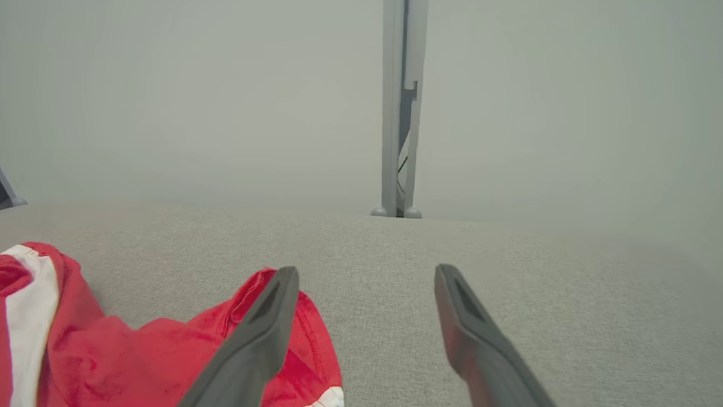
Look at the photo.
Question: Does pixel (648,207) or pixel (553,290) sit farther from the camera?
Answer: pixel (648,207)

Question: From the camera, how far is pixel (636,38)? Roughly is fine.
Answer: 58 cm

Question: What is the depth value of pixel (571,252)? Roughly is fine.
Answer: 39 cm

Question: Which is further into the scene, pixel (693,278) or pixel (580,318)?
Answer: pixel (693,278)

